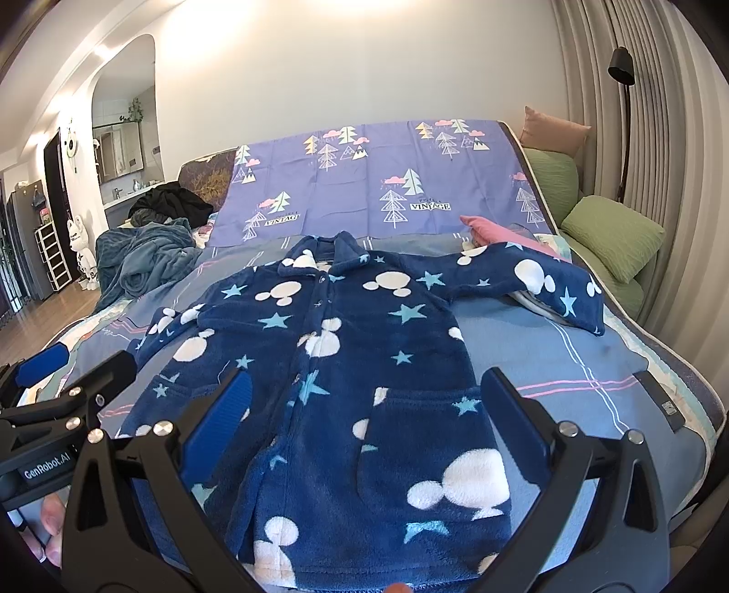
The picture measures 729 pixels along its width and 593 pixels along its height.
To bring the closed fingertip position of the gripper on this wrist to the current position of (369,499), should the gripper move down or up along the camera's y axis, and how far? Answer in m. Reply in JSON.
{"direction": "down", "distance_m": 0.133}

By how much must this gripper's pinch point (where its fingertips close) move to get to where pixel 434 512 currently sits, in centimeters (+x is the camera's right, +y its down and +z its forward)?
(5.4, 14.0, 3.6)

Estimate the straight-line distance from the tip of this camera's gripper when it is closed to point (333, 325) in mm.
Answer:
275

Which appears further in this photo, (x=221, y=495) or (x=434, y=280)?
(x=434, y=280)

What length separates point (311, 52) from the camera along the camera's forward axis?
116.4 cm

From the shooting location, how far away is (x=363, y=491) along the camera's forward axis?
18.8 centimetres

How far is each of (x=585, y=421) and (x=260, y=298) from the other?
55.0 cm

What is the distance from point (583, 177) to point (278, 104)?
1.830 meters

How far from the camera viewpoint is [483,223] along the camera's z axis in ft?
1.887

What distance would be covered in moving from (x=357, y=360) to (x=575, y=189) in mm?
1532

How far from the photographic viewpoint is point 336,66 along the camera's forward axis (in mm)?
1209

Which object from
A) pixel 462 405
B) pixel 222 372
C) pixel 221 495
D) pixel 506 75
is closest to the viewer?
pixel 221 495

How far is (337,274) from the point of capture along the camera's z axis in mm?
547

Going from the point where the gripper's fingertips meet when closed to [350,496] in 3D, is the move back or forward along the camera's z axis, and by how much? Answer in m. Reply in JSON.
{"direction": "forward", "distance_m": 0.055}

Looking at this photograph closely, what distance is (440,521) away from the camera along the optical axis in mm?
158

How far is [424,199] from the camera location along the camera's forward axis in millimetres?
1076

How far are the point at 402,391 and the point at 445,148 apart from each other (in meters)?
1.255

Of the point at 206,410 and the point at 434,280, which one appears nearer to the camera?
the point at 206,410

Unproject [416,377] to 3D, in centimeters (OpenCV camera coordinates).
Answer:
(5.8, 10.0, 30.6)

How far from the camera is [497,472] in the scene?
0.599 feet

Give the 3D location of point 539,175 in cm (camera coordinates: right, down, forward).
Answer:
(86.2, -56.2, 110.6)

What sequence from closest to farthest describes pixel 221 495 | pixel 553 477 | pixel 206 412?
pixel 553 477
pixel 206 412
pixel 221 495

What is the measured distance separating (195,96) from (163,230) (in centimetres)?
115.8

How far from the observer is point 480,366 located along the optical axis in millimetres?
318

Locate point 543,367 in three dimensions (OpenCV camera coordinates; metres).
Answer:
(0.241, 0.105, 0.311)

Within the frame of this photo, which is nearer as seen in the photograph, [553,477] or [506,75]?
[553,477]

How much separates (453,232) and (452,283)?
0.570 metres
